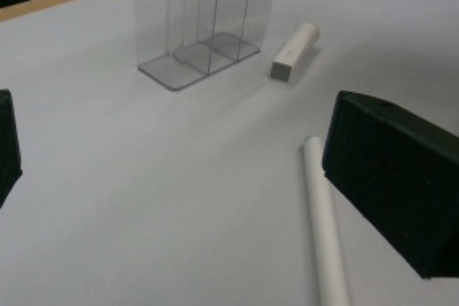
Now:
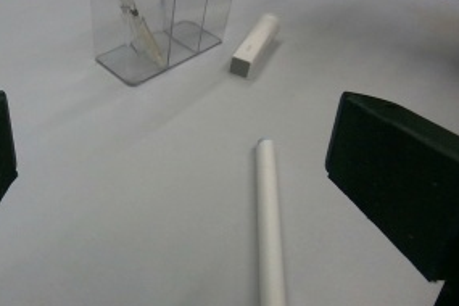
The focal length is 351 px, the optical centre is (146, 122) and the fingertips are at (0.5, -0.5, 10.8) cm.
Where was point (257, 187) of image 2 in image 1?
[308, 182]
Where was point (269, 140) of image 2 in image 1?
[317, 138]
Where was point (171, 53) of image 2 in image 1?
[211, 62]
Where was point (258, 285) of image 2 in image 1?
[317, 283]
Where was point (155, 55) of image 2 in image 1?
[196, 63]
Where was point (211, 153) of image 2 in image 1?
[257, 151]
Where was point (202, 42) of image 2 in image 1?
[241, 51]
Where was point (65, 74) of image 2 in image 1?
[108, 82]
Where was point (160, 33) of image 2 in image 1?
[200, 43]
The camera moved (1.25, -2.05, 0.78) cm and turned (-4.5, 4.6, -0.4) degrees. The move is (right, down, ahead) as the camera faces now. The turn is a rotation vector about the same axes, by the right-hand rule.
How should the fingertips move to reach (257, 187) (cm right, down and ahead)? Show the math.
Same point in image 1: (308, 182)
Lens distortion: small
Corrected for the turn = (308, 182) rotated by (4.5, -4.6, 0.4) degrees = (273, 153)
Parallax in y = 153 - 187 = -34 px
Pixels from centre = 153 - 122 = 31 px
Depth = (focal length * move down - pixels from centre * move ahead) / parallax = (351 * (-2.05) - 31 * 0.78) / (-34) = (-719.55 - 24.18) / (-34) = -743.73 / (-34) = 21.9 cm
Right of the camera = (x - centre x) * depth / focal length = (257 - 146) * 21.9 / 351 = 6.9 cm
Down from the camera = (y - centre y) * depth / focal length = (187 - 122) * 21.9 / 351 = 4.1 cm
From the fingertips = (right, down, depth) - fingertips = (6.9, 4.1, 21.9) - (0.5, -0.5, 10.8) = (6.4, 4.6, 11.1) cm
Between the fingers? no
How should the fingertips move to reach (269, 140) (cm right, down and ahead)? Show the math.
Same point in image 1: (317, 138)
Lens distortion: small
Corrected for the turn = (317, 138) rotated by (4.5, -4.6, 0.4) degrees = (283, 111)
Parallax in y = 111 - 140 = -29 px
Pixels from centre = 111 - 122 = -11 px
Depth = (focal length * move down - pixels from centre * move ahead) / parallax = (351 * (-2.05) - (-11) * 0.78) / (-29) = (-719.55 - (-8.58)) / (-29) = -710.97 / (-29) = 24.5 cm
Right of the camera = (x - centre x) * depth / focal length = (269 - 146) * 24.5 / 351 = 8.6 cm
Down from the camera = (y - centre y) * depth / focal length = (140 - 122) * 24.5 / 351 = 1.3 cm
From the fingertips = (right, down, depth) - fingertips = (8.6, 1.3, 24.5) - (0.5, -0.5, 10.8) = (8.1, 1.8, 13.7) cm
Between the fingers? no
